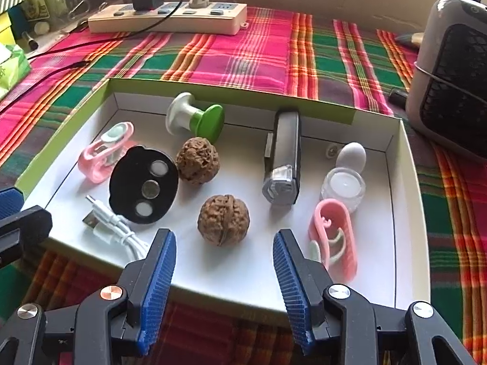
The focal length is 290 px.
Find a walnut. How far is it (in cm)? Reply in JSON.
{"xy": [225, 217], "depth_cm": 15.0}
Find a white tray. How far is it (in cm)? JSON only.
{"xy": [230, 280], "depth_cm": 14.9}
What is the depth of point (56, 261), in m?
0.155
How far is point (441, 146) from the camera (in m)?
0.211
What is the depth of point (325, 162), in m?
0.202
